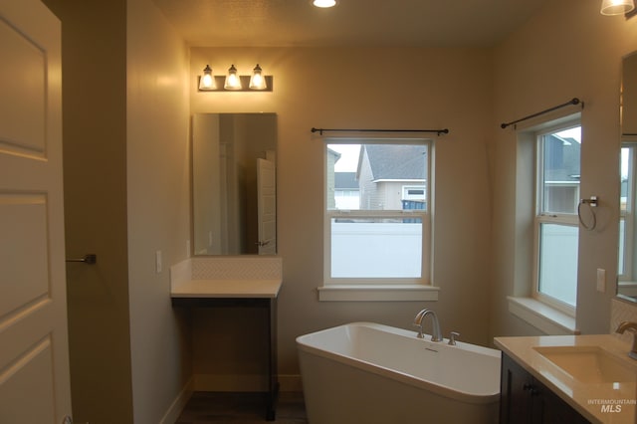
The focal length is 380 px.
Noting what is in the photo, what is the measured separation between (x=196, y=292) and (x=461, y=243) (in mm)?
2052

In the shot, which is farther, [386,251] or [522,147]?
[386,251]

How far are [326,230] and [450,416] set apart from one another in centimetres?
158

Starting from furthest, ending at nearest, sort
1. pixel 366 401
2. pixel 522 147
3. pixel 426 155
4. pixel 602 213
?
pixel 426 155, pixel 522 147, pixel 366 401, pixel 602 213

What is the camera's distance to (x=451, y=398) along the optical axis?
76.0 inches

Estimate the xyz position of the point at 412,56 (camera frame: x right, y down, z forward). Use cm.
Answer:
(74, -122, 298)

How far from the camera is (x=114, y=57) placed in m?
1.92

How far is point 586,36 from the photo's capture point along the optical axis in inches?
78.2

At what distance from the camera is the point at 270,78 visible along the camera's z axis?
296cm

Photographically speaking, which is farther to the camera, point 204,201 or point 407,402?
point 204,201

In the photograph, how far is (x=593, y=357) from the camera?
1594mm

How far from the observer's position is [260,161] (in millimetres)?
2977

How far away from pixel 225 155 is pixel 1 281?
7.23ft

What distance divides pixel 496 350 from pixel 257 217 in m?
1.90

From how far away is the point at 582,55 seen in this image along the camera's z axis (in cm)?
202

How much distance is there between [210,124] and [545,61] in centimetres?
235

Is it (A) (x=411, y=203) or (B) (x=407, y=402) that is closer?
(B) (x=407, y=402)

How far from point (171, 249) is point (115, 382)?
2.91 feet

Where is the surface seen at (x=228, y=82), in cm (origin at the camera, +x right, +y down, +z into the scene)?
(-68, -98, 286)

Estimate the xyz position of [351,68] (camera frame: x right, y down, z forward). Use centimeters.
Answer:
(26, -113, 297)

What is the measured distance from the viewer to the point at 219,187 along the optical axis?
9.78 ft

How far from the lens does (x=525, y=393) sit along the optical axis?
151cm

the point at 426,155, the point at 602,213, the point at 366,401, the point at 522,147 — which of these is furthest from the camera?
the point at 426,155
